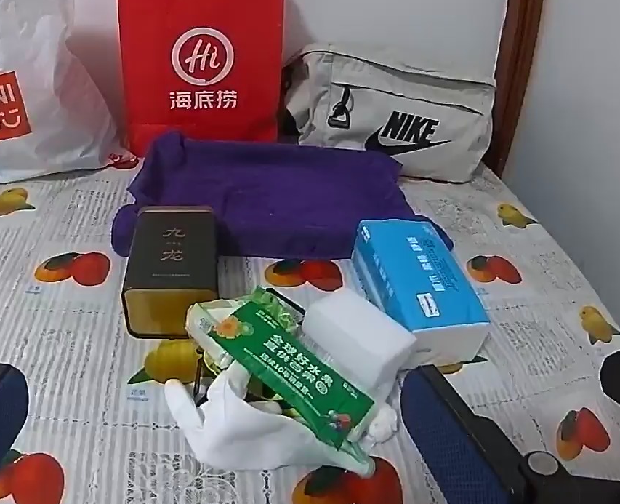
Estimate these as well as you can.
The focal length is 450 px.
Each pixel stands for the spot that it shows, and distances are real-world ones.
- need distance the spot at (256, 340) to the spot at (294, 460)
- Looks like 0.093 meters.
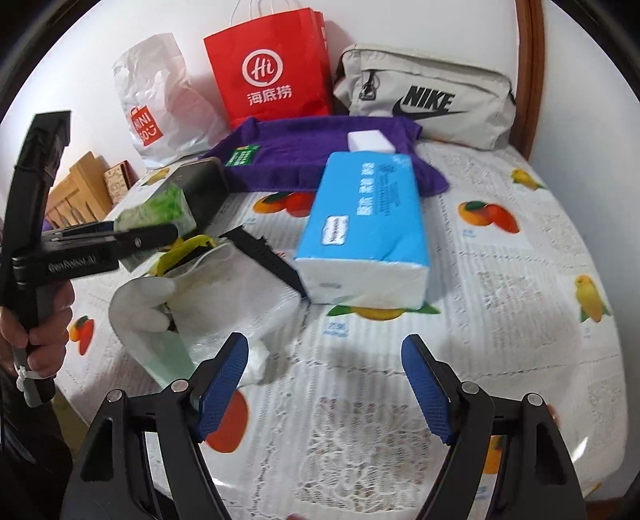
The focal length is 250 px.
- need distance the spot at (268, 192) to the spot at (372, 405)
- Looks like 0.277 meters.
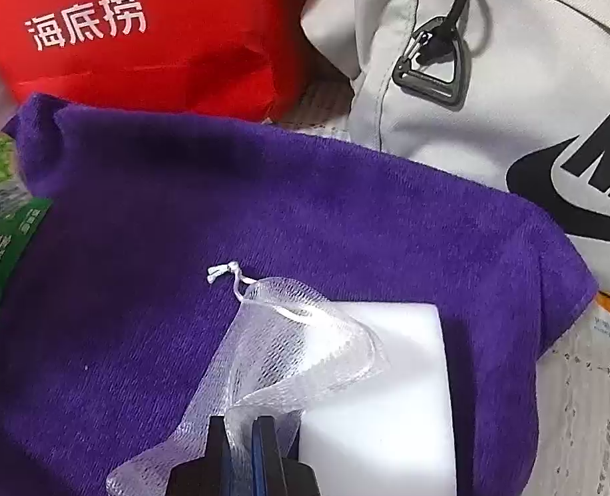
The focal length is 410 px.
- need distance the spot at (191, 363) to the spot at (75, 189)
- Looks like 0.145 meters.
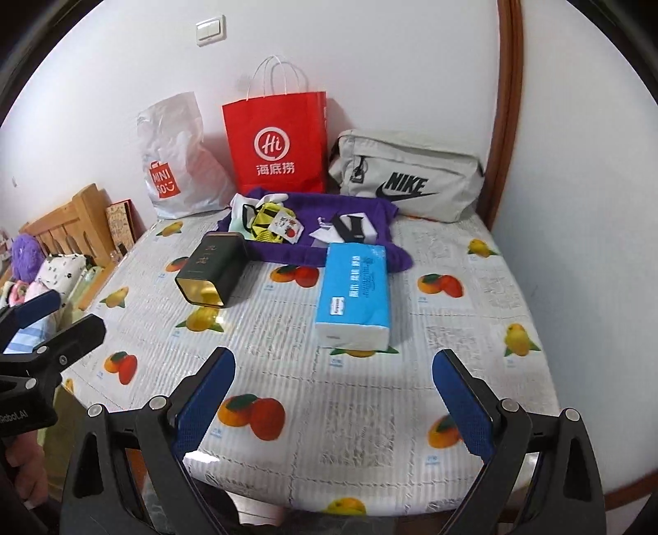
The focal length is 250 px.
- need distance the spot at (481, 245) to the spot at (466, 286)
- Looks like 0.158 meters.
